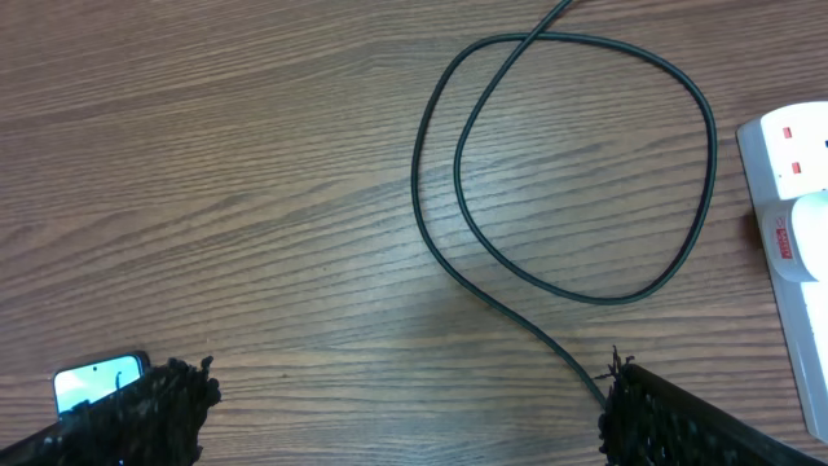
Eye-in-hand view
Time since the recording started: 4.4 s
Operator: The white socket strip near (792, 194) within 54 cm of the fingers' ends?
Robot: yes
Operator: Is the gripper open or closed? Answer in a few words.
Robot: It is open
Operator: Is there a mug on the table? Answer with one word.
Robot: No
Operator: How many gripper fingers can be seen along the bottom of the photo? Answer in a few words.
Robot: Two fingers
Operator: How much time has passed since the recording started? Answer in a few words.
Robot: 4.4 s
